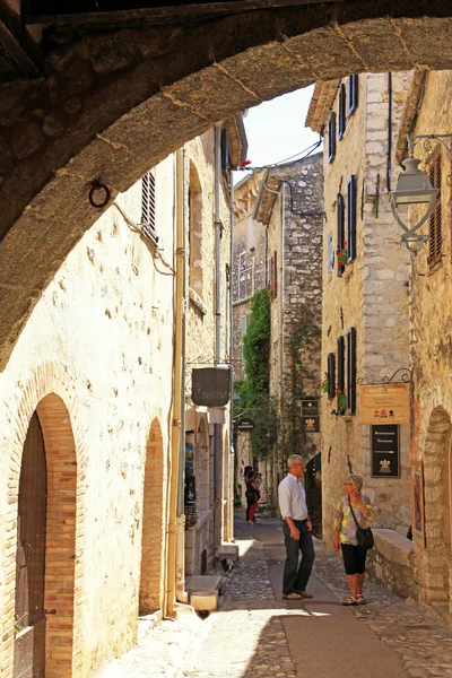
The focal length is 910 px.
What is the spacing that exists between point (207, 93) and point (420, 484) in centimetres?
728

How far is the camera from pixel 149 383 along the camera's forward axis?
26.7 ft

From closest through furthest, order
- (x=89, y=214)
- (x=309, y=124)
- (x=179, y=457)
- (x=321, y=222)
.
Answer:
(x=89, y=214) → (x=179, y=457) → (x=309, y=124) → (x=321, y=222)

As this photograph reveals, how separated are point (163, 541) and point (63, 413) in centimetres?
404

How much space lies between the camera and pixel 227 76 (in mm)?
3404

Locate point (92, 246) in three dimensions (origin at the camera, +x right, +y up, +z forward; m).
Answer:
(-0.85, 0.58, 5.77)

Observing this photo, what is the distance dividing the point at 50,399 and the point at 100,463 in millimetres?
1112

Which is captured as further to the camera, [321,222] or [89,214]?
[321,222]

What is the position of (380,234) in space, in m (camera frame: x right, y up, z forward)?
(2.37, 1.61, 14.05)

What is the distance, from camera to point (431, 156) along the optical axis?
9.64 metres

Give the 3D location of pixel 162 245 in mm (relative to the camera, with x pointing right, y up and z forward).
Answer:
(-624, 912, 8938)

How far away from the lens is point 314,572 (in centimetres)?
1395

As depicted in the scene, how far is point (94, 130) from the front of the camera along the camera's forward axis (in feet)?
11.2

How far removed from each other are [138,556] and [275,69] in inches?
204

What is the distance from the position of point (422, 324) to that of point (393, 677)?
4.85 m

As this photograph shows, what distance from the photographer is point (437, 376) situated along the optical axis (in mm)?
9336

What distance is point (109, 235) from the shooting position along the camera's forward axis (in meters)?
6.33

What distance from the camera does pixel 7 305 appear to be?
149 inches

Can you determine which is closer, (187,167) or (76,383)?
(76,383)

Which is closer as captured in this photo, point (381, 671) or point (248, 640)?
point (381, 671)

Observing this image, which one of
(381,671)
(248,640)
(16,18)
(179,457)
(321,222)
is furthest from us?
(321,222)

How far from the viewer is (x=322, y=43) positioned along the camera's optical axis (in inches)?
129

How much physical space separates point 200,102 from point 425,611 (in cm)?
729
